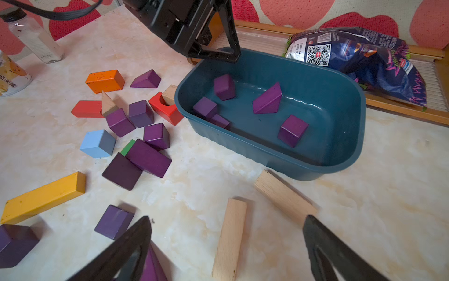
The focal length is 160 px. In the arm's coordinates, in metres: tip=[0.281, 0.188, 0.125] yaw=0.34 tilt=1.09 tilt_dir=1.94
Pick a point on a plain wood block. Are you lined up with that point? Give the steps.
Plain wood block: pixel (226, 256)
Spot straight below the gripper: (231, 239)
Gap right in the image ≈ -0.005 m
Gap up in the image ≈ -0.014 m
Image right, in the arm's axes = (cos(yaw), sin(yaw)) = (cos(0.34), sin(0.34)) = (0.943, 0.333)
Image up, in the arm's axes = (-sin(yaw), cos(yaw)) = (-0.333, 0.943)
Move = gap right × image right + gap up × image up = -0.005 × (0.943, 0.333) + (-0.014) × (-0.333, 0.943) = (0.000, -0.015) m
New position = tip + move = (0.281, 0.188) + (0.000, -0.015) = (0.281, 0.173) m
Distance to move = √(0.000² + (-0.015)²) = 0.015 m
Lined up (within 0.02 m)? 0.015 < 0.02, so yes
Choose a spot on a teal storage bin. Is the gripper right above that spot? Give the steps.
Teal storage bin: pixel (323, 97)
Spot straight below the gripper: (231, 239)
Gap right in the image ≈ 0.156 m
Gap up in the image ≈ 0.186 m
Image right, in the arm's axes = (cos(yaw), sin(yaw)) = (cos(0.34), sin(0.34)) = (0.943, 0.333)
Image up, in the arm's axes = (-sin(yaw), cos(yaw)) = (-0.333, 0.943)
Move = gap right × image right + gap up × image up = 0.156 × (0.943, 0.333) + 0.186 × (-0.333, 0.943) = (0.085, 0.227) m
New position = tip + move = (0.281, 0.188) + (0.085, 0.227) = (0.366, 0.415) m
Distance to move = √(0.085² + 0.227²) = 0.242 m
Lined up (within 0.02 m)? 0.242 ≥ 0.02, so no
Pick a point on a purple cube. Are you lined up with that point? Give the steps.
Purple cube: pixel (293, 127)
Spot straight below the gripper: (231, 239)
Gap right in the image ≈ 0.092 m
Gap up in the image ≈ 0.128 m
Image right, in the arm's axes = (cos(yaw), sin(yaw)) = (cos(0.34), sin(0.34)) = (0.943, 0.333)
Image up, in the arm's axes = (-sin(yaw), cos(yaw)) = (-0.333, 0.943)
Move = gap right × image right + gap up × image up = 0.092 × (0.943, 0.333) + 0.128 × (-0.333, 0.943) = (0.044, 0.151) m
New position = tip + move = (0.281, 0.188) + (0.044, 0.151) = (0.325, 0.339) m
Distance to move = √(0.044² + 0.151²) = 0.157 m
Lined up (within 0.02 m)? 0.157 ≥ 0.02, so no
